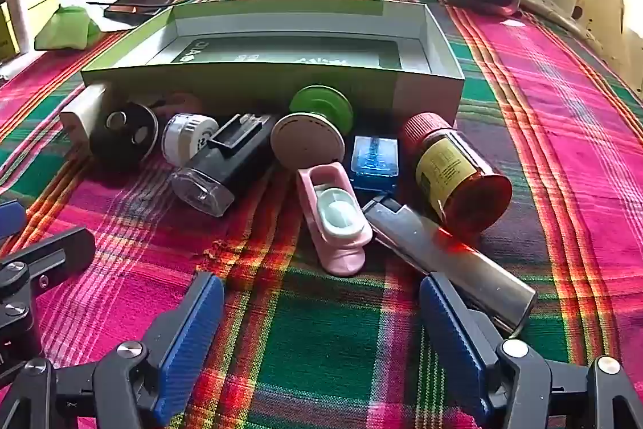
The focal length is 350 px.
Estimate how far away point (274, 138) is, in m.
0.159
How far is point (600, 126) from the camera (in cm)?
20.8
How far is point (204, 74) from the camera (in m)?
0.186
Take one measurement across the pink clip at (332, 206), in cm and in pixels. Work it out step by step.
Physical size ≈ 4.6 cm
Edge pixels: (318, 165), (355, 273)
Size in the image = sqrt((355 - 318)^2 + (273 - 165)^2) = 114 px
